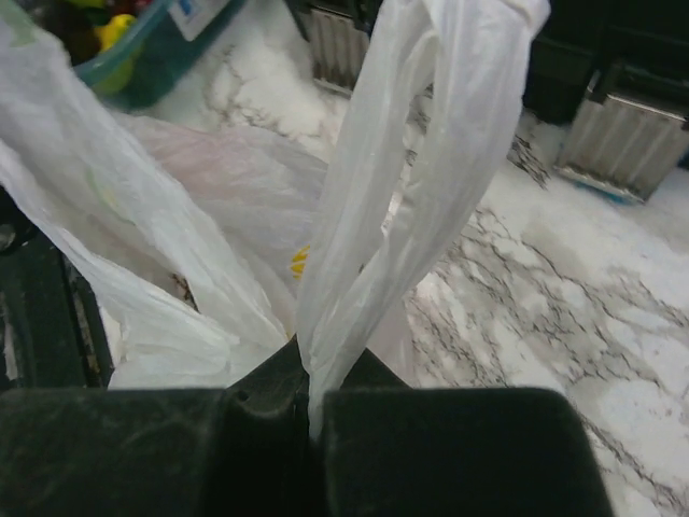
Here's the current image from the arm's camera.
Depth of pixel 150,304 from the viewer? 5.9 inches.
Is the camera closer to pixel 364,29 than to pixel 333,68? Yep.
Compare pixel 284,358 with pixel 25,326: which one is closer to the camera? Pixel 284,358.
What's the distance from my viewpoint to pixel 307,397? 2.9 inches.
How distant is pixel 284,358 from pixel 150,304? 3.1 inches.
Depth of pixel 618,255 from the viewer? 11.5 inches.
